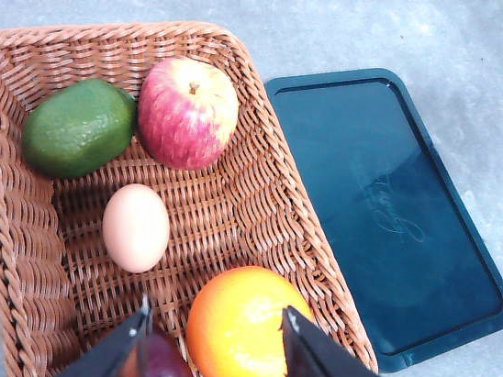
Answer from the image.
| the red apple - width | 6.9cm |
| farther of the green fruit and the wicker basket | The green fruit |
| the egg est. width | 4.3cm |
